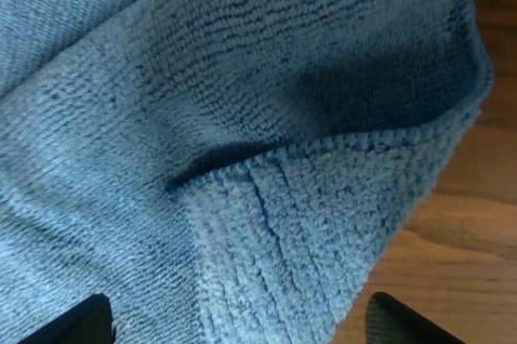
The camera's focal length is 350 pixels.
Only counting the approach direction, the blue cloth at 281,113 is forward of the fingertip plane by 1.0 in.
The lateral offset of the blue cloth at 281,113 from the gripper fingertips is 0.5 in right.
